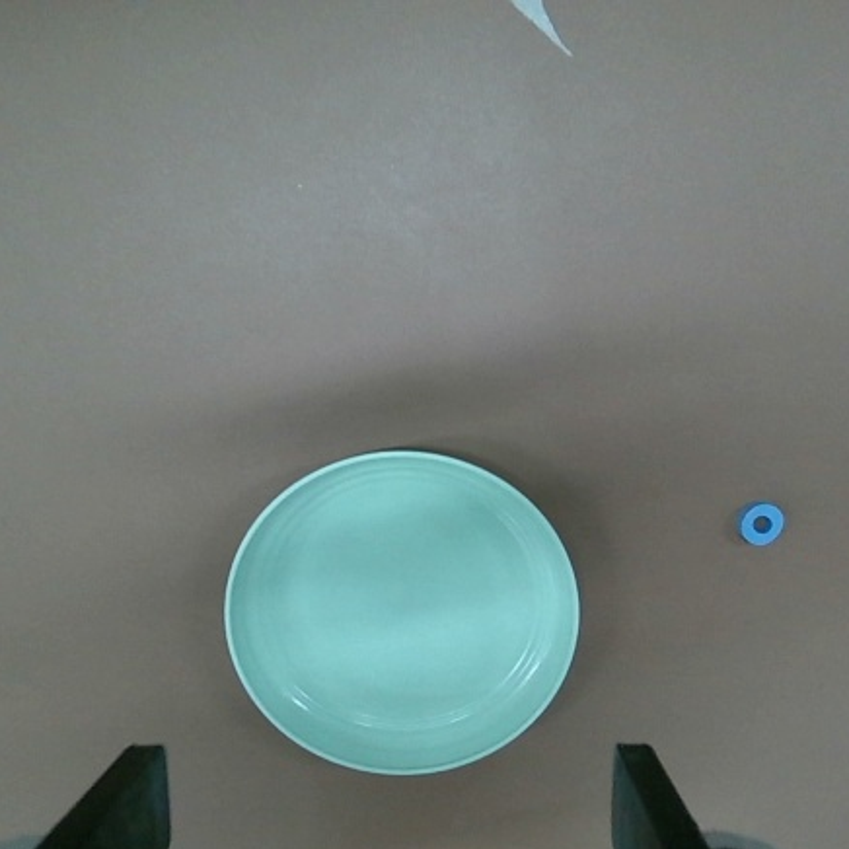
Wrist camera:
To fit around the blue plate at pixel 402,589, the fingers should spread 196mm.
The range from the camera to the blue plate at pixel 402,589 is 439mm.
